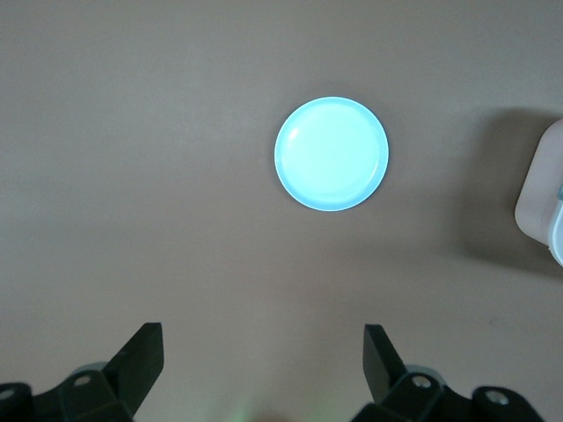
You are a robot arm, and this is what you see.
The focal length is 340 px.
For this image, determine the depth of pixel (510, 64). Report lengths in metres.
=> Maybe 0.526 metres.
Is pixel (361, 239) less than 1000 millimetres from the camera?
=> yes
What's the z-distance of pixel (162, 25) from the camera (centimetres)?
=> 56.7 centimetres from the camera.
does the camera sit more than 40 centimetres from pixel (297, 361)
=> yes
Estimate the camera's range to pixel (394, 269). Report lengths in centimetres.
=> It's about 60.4 centimetres away.
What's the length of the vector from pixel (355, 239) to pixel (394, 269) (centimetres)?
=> I'd say 8.8 centimetres.
